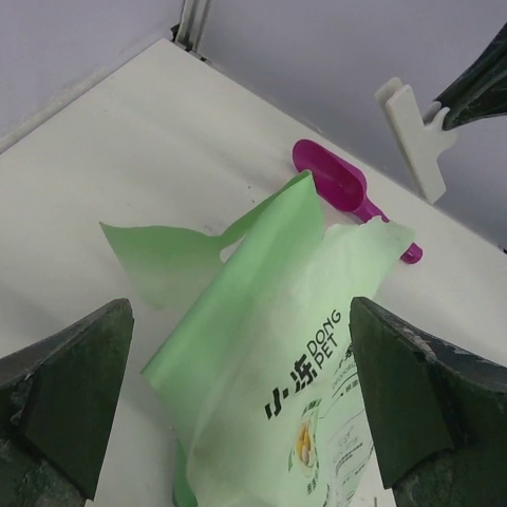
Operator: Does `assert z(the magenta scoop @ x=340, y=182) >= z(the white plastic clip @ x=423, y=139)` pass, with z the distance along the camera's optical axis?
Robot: yes
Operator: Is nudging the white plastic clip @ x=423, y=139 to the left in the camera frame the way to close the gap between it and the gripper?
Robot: yes
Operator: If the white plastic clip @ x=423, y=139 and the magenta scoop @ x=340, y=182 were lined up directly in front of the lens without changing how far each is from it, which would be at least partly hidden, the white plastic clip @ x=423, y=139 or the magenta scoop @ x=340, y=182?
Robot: the magenta scoop
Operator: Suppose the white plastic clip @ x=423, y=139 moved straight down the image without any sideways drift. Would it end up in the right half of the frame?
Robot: yes
